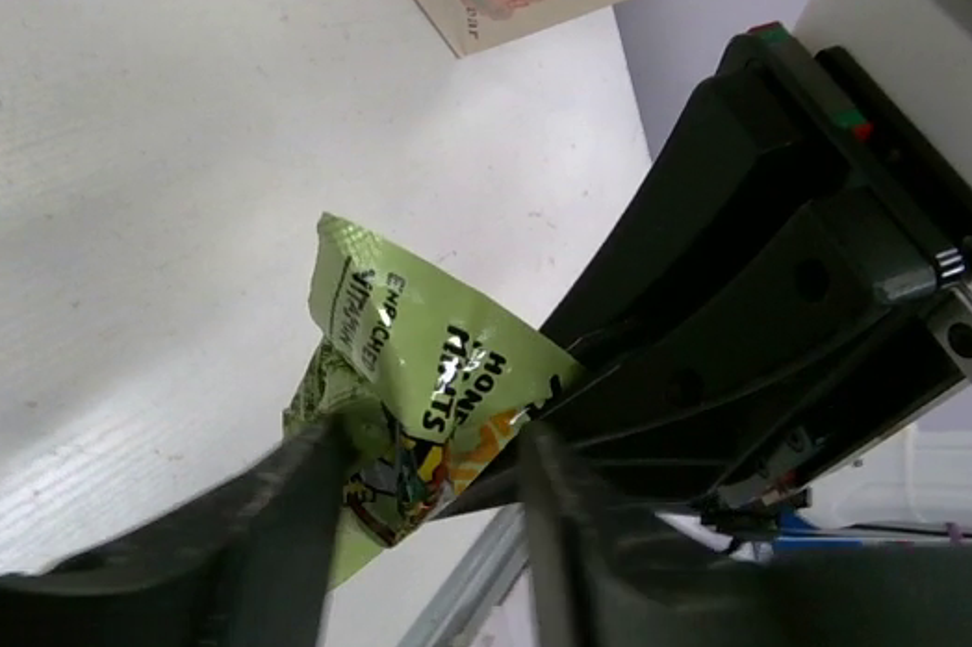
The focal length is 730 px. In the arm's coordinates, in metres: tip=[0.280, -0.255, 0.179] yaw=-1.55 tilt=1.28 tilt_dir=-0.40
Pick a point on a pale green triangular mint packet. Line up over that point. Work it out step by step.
Pale green triangular mint packet: at (434, 375)
Going straight down, the gripper lands at: (429, 435)
Error right in the picture ≈ -0.014 m
Error up in the picture ≈ 0.010 m
Picture right, in the arm's axes = (cos(yaw), sin(yaw)) = (cos(-1.55), sin(-1.55)) = (0.021, -1.000)
Picture up, in the arm's axes = (-sin(yaw), cos(yaw)) = (1.000, 0.021)
Move = error right * picture right + error up * picture up = -0.014 * (0.021, -1.000) + 0.010 * (1.000, 0.021) = (0.010, 0.014) m
Target = tip + move = (0.280, -0.255) + (0.010, 0.014) = (0.290, -0.241) m
Distance to move = sqrt(0.010^2 + 0.014^2) = 0.017 m
Lined up already (within 0.02 m)? 0.017 < 0.02, so yes
